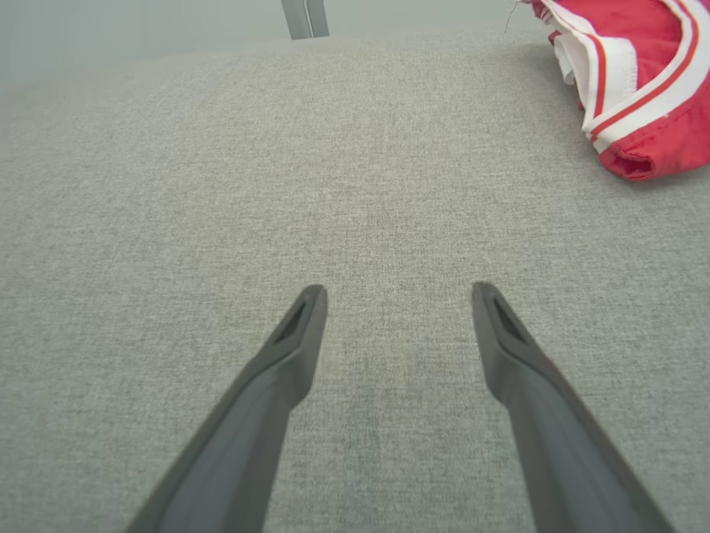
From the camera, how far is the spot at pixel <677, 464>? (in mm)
Somewhere near 108 mm.
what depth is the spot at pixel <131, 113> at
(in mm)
299 mm from the camera.
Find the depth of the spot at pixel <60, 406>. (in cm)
15.7 cm, roughly.
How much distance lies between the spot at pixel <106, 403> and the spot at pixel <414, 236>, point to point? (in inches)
It comes to 5.8 in.
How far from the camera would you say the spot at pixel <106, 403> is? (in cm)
Looks like 15.4 cm.
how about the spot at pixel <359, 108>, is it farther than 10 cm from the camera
yep
